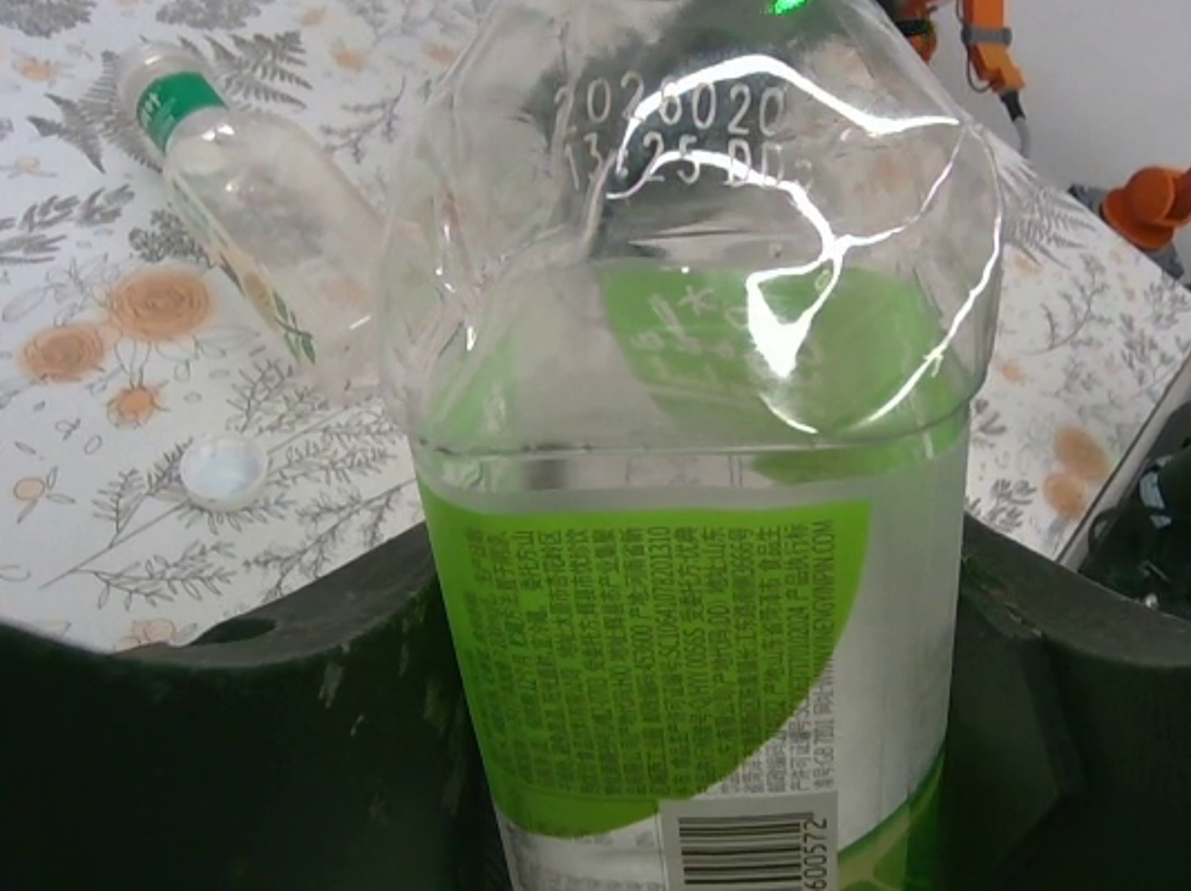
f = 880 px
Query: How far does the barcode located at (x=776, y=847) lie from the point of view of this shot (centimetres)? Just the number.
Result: 8.0
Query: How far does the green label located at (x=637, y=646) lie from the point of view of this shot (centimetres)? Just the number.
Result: 7.2
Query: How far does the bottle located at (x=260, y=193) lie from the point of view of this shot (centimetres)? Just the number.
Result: 38.4
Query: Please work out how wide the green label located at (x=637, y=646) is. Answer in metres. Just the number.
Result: 0.033
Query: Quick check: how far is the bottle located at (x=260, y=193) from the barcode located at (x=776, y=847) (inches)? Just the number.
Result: 15.1
